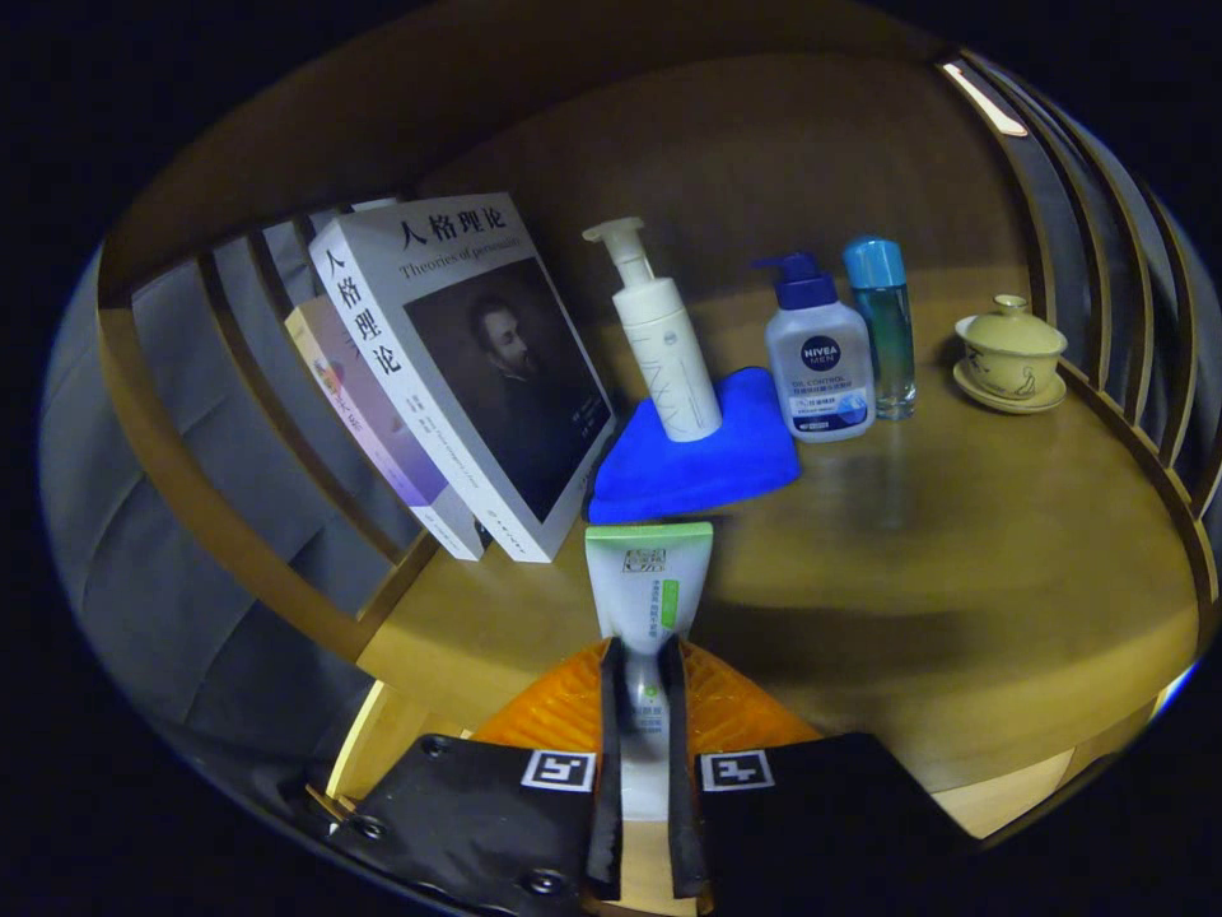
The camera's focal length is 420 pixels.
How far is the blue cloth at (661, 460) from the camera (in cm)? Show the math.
Physical size ≈ 12.9 cm
Endpoints: (595, 482), (782, 421)
Apparent size = sqrt((782 - 595)^2 + (482 - 421)^2) = 197 px
Depth = focal length * physical size / apparent size = 420 * 12.9 / 197 = 27.5 cm
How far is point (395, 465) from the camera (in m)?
0.230
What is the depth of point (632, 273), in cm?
23.0
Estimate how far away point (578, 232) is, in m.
0.292
